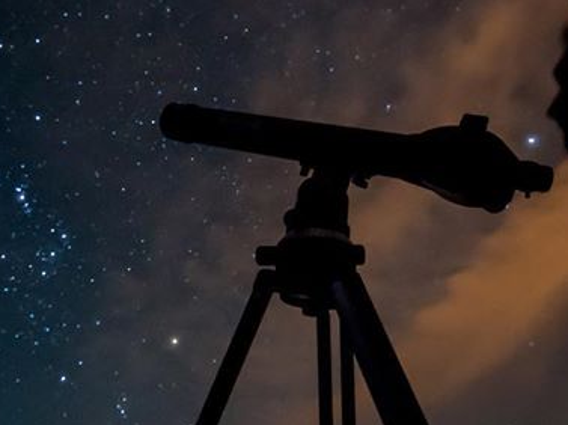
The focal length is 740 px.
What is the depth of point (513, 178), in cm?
109.6
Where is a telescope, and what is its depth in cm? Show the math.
Position in the image: (374, 151)
Edge pixels: (160, 118), (549, 178)
Apparent span = sqrt((549 - 160)^2 + (178 - 118)^2) = 394 px
Physical span: about 60.0 cm
Depth = focal length * physical span / apparent span = 740 * 60.0 / 394 = 112.7 cm
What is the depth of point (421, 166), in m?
1.100
